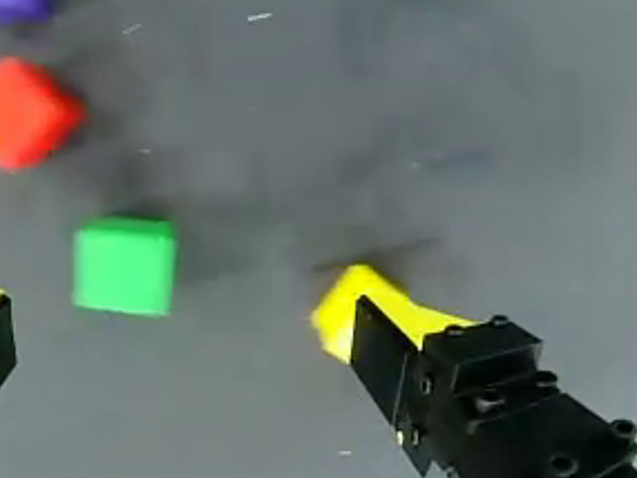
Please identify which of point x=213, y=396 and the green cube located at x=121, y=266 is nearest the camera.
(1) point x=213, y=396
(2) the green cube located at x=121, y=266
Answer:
(2)
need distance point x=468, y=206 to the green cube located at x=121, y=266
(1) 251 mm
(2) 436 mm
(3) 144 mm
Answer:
(3)
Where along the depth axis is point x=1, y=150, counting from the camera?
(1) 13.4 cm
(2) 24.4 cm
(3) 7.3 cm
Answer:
(1)
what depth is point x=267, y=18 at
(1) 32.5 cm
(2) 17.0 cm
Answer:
(2)
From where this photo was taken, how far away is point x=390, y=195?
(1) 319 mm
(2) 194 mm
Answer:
(2)
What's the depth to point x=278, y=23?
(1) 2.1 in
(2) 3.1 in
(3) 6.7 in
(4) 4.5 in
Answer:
(3)
